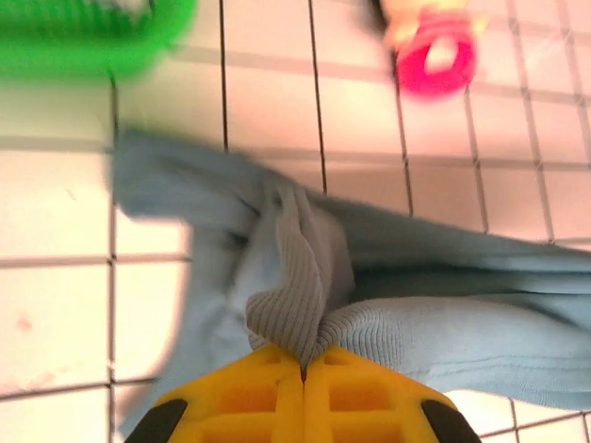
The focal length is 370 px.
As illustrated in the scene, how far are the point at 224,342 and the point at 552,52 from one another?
22.97 inches

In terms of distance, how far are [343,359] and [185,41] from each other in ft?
1.230

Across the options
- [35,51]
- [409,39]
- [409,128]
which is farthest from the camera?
[409,128]

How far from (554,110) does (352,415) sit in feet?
1.941

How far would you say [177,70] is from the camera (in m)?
0.360

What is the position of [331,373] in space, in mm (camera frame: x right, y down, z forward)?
(7, 30, 73)

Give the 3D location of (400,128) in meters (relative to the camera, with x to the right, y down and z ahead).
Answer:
(0.119, -0.106, 0.425)

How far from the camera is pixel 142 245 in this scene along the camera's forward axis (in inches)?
12.70

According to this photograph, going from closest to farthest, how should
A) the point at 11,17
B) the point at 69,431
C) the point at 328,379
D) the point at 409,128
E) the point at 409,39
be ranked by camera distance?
the point at 328,379, the point at 69,431, the point at 11,17, the point at 409,39, the point at 409,128

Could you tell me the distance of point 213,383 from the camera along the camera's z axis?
0.069 m

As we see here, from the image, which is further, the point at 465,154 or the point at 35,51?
the point at 465,154

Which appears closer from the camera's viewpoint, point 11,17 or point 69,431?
point 69,431

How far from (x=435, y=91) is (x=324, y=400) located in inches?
15.83

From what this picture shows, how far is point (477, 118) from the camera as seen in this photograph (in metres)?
0.462

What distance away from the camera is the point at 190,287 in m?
0.326

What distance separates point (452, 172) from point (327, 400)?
42.0 cm

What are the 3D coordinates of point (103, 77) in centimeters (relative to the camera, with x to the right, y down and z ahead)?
(-17.5, -13.1, 33.8)

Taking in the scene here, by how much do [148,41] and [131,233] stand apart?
15.5 cm

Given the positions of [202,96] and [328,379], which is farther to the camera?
[202,96]

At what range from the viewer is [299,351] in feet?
0.270

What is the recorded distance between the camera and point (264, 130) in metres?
0.376

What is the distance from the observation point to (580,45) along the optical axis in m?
0.545

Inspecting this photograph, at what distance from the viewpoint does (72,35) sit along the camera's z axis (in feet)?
1.087
